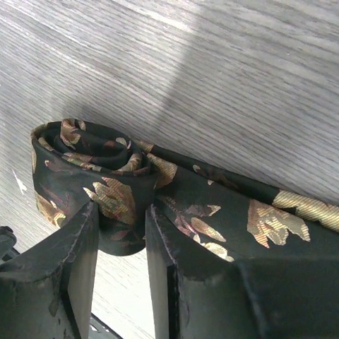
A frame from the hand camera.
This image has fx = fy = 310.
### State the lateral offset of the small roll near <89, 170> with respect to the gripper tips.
left 1.4 centimeters

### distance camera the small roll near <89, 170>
approx. 13.8 centimeters

